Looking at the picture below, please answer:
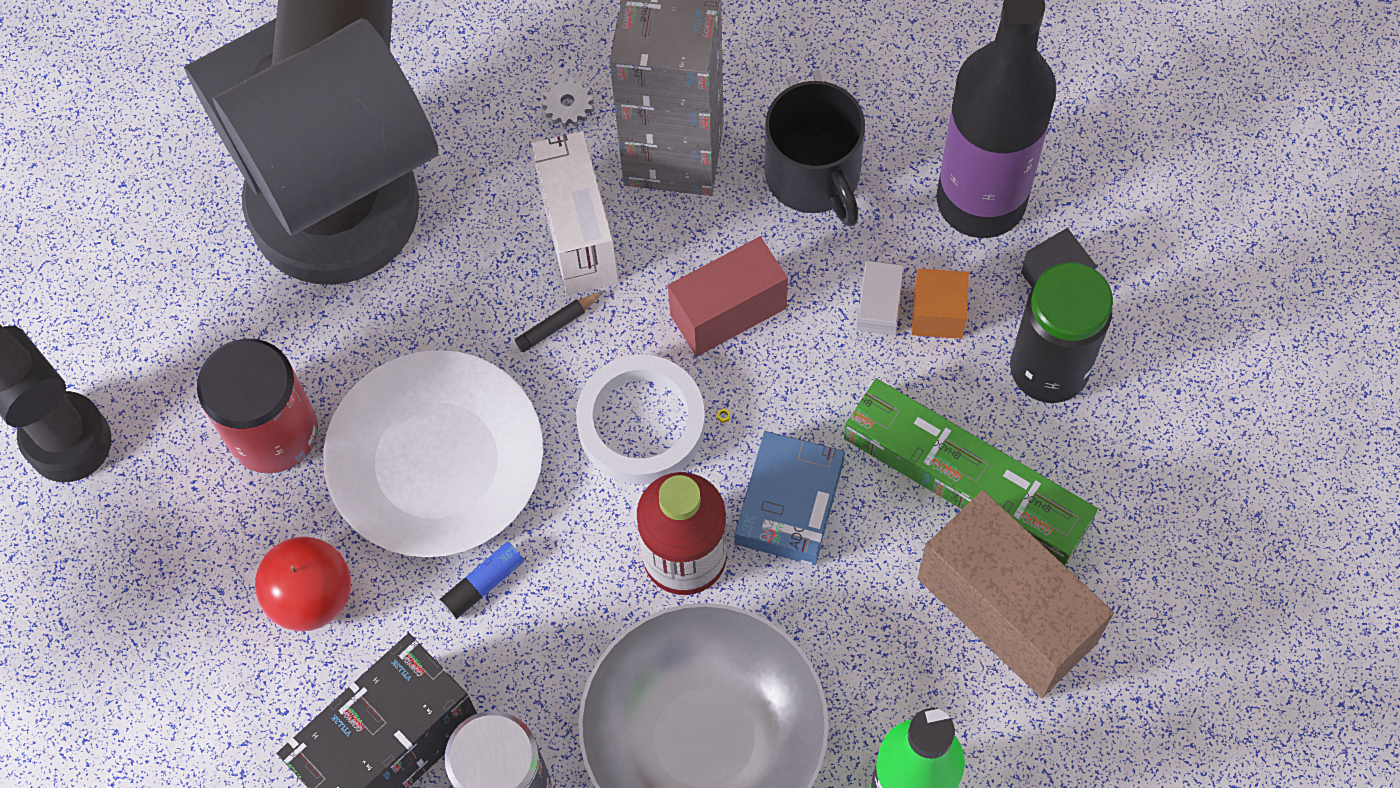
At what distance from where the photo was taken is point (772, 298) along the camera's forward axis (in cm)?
176.6

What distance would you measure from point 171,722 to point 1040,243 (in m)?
0.78

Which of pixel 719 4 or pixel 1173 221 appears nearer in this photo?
pixel 719 4

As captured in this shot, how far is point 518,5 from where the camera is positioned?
75.30 inches

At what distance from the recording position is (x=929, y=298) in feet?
5.76

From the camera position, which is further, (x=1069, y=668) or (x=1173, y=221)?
(x=1173, y=221)

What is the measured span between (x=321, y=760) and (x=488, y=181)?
1.727ft

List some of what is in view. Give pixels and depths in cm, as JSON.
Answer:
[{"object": "box", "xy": [1013, 593], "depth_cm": 161.5}, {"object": "marker", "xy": [555, 322], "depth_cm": 178.7}]

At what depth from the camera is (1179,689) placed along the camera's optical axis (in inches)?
66.06

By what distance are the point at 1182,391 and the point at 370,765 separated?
70.7 cm

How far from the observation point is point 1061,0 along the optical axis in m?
1.90

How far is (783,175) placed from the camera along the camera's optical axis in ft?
5.87

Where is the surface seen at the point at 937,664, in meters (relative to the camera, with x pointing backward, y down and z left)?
(-1.689, 0.208, -0.183)

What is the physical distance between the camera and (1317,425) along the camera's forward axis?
1.75m

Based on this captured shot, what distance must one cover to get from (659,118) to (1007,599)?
1.520ft

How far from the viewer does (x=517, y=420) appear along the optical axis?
1.75 meters

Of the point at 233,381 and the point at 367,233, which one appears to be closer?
the point at 233,381

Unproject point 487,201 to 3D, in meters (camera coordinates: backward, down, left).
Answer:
(-1.843, -0.162, 0.178)
